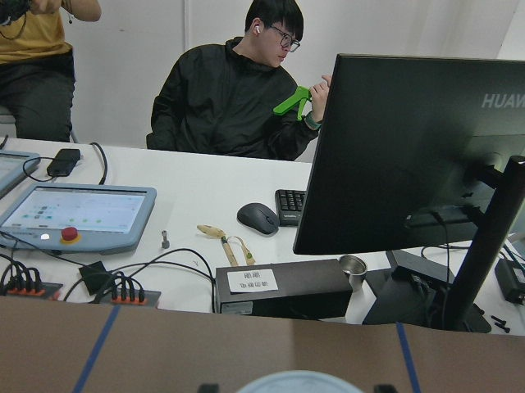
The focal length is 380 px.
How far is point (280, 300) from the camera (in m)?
0.62
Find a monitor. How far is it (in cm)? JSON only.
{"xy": [422, 134], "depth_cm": 50.6}
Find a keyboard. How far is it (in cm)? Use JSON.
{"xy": [289, 200], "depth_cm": 94.9}
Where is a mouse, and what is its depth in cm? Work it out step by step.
Location: (257, 216)
Edges: (240, 208), (278, 226)
Size in pixels = sqrt((278 - 240)^2 + (226 - 208)^2) = 42 px
Physical size: about 9.8 cm
Distance = focal length * physical size / size in pixels = 380 * 9.8 / 42 = 88.7 cm
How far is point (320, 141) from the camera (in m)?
0.49
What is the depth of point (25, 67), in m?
1.36
